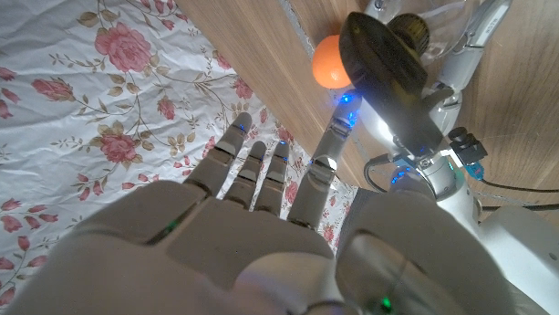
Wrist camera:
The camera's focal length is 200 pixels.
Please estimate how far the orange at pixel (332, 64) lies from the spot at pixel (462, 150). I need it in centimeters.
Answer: approximately 19.3cm
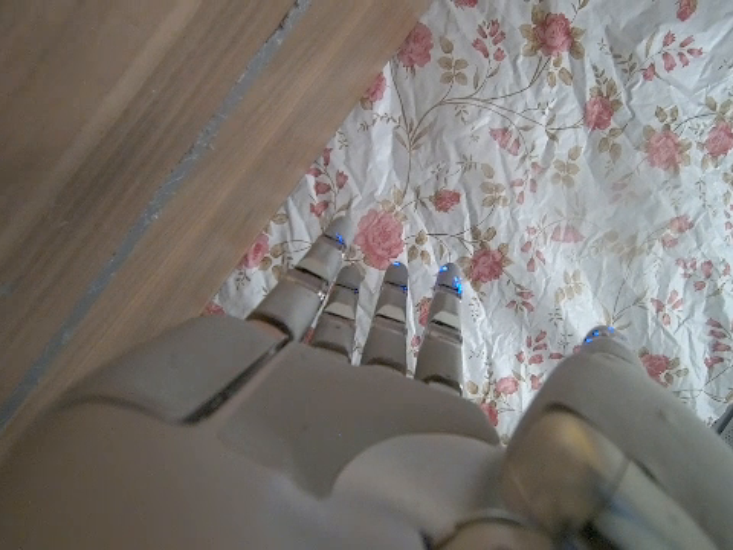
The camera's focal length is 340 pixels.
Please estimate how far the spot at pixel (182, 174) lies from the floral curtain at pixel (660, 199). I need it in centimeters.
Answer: approximately 63.4cm
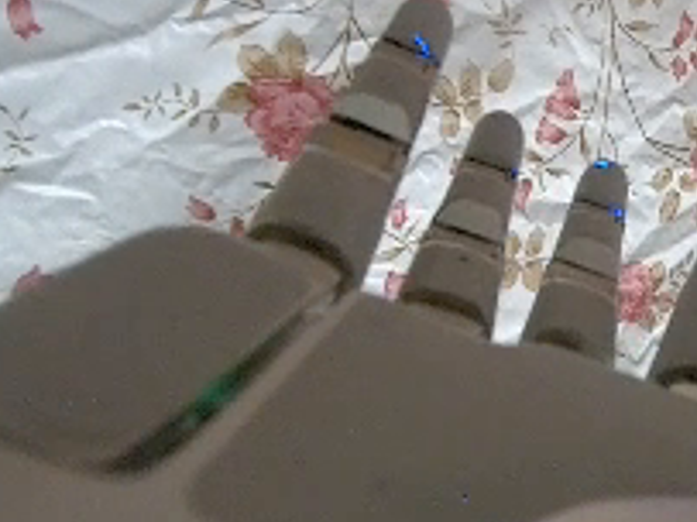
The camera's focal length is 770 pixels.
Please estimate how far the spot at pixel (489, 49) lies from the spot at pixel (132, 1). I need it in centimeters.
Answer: approximately 21.0cm
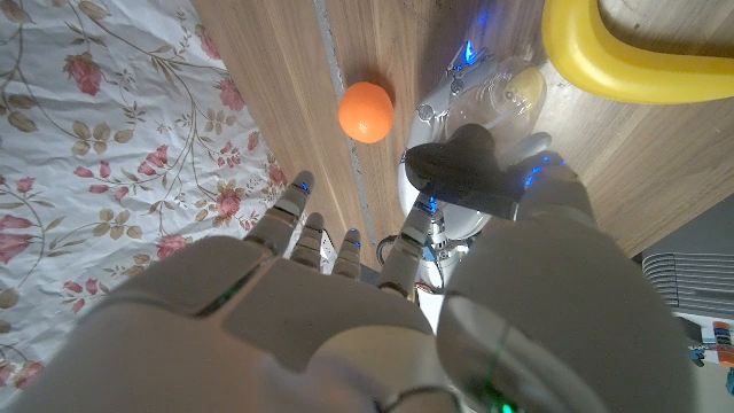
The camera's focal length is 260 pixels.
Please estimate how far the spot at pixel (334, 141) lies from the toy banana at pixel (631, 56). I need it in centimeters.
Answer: approximately 40.2cm
